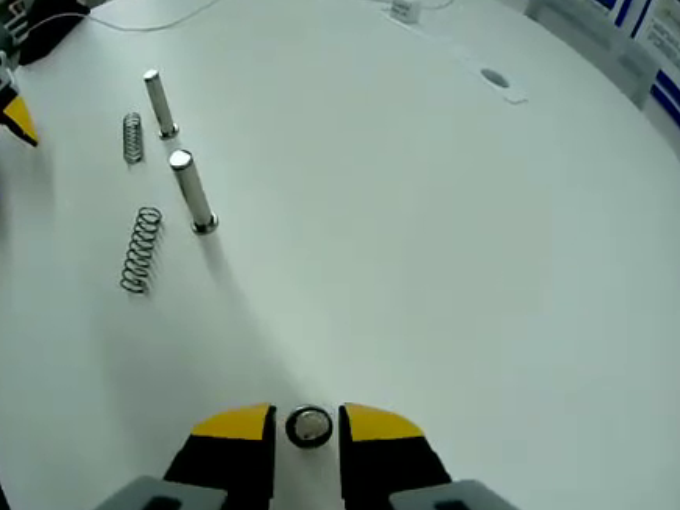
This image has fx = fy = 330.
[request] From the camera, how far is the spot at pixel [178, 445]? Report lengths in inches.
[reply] I'd estimate 5.0 inches.
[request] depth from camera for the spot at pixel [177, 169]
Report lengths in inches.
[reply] It's roughly 5.4 inches from the lens.
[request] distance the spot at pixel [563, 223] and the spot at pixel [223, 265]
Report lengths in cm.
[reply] The distance is about 26.6 centimetres.
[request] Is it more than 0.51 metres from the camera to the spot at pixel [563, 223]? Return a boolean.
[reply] False
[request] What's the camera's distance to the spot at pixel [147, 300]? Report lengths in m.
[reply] Approximately 0.161 metres.
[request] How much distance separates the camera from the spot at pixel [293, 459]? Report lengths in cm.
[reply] That's 13.4 centimetres.
